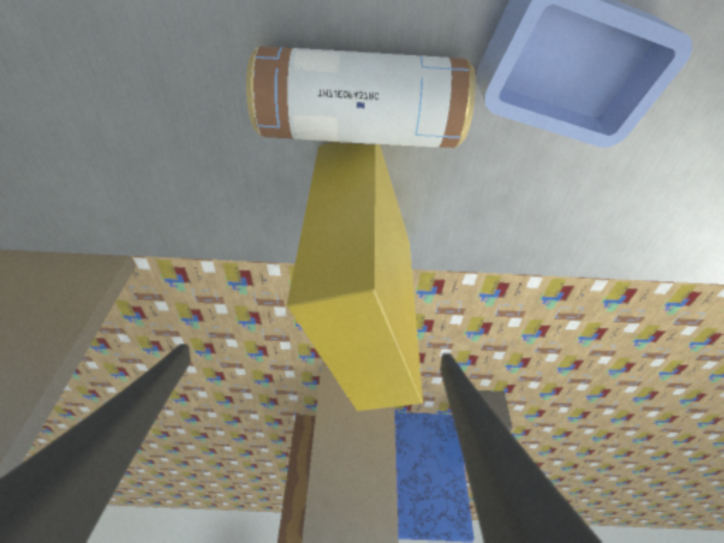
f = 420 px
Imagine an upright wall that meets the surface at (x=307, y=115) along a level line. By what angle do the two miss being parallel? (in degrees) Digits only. 89
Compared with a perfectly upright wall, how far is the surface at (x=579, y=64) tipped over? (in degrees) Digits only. 90
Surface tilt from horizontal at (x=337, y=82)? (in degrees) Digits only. 41
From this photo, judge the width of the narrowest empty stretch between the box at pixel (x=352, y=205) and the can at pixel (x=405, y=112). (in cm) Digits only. 0.6
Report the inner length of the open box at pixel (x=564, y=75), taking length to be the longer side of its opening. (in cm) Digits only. 8.4
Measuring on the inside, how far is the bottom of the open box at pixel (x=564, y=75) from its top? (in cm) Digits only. 2.6
